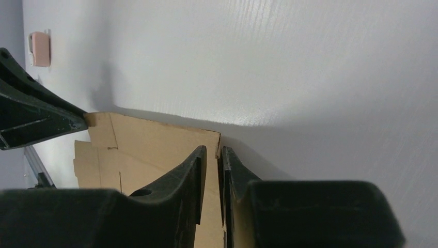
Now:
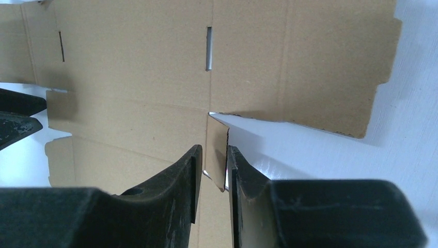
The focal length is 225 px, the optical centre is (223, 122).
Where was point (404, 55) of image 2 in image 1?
hidden
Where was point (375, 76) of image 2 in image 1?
hidden
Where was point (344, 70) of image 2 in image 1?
hidden
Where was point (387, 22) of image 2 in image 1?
hidden
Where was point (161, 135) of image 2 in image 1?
hidden
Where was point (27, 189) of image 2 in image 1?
on the gripper
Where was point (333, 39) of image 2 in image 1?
hidden
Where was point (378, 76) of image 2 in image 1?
hidden
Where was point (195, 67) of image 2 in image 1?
hidden
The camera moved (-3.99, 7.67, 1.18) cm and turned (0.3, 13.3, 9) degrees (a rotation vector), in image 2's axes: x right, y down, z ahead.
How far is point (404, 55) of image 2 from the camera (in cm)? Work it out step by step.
Same point in image 1: hidden, so can't triangulate
Depth ~ 11.4 cm
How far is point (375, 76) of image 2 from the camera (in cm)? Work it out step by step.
Same point in image 1: hidden, so can't triangulate
Depth ~ 11.6 cm
